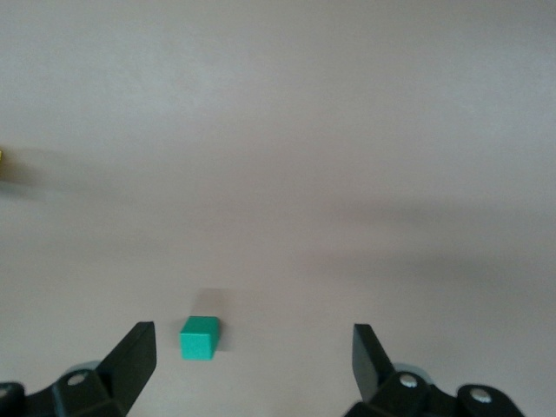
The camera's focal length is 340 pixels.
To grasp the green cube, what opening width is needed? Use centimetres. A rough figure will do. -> ~7 centimeters
